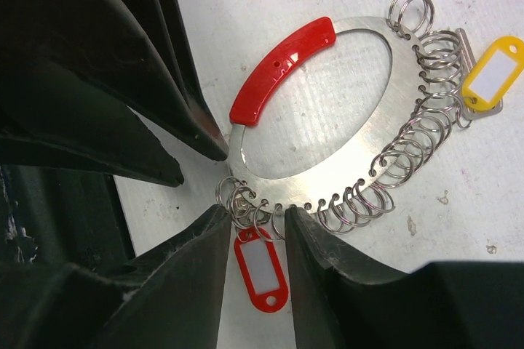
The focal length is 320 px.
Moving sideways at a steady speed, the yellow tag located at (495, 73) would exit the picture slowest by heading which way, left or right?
left
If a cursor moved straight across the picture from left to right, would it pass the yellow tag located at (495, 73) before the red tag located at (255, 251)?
no
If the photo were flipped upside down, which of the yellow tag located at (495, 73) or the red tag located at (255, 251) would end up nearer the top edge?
the red tag
